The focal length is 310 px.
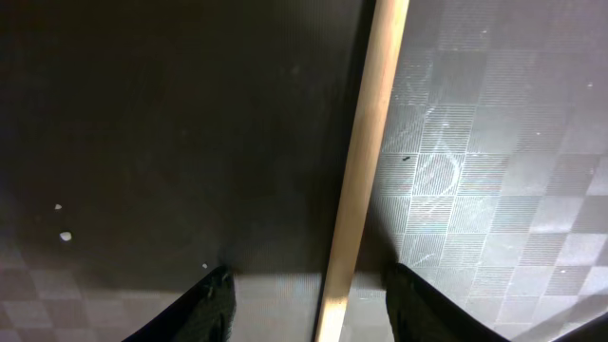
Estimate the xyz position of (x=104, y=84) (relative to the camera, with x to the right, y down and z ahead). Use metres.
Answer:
(-0.047, -0.020, 0.072)

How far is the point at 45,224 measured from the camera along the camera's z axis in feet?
0.284

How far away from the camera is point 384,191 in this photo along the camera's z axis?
0.280 ft

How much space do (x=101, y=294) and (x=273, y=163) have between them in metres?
0.073

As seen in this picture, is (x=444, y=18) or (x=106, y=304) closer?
(x=444, y=18)

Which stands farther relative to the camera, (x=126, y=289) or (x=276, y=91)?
(x=126, y=289)

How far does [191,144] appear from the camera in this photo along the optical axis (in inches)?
3.08

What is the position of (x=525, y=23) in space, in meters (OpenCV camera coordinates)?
(0.049, -0.033, 0.069)

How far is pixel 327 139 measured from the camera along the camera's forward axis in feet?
0.258

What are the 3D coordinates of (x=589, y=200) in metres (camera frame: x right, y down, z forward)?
(0.082, 0.009, 0.088)

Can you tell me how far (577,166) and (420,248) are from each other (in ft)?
0.156

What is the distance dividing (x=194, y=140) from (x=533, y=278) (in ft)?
0.369

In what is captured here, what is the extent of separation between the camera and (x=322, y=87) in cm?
7.4

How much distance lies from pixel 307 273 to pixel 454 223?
4.6 centimetres

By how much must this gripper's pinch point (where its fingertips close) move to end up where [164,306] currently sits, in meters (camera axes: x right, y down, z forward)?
(-0.046, 0.011, 0.005)

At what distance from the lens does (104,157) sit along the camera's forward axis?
79mm

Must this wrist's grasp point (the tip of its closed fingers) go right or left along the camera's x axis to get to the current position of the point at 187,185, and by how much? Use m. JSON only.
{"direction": "left", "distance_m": 0.031}

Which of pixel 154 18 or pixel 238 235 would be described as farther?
pixel 238 235

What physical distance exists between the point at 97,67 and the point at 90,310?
79mm

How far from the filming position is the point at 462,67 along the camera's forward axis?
2.85 inches

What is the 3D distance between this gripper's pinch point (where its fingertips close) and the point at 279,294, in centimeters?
1.1

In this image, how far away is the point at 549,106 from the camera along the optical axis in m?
0.077

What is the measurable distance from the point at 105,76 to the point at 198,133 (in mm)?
24

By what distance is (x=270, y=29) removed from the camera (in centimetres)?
6.8
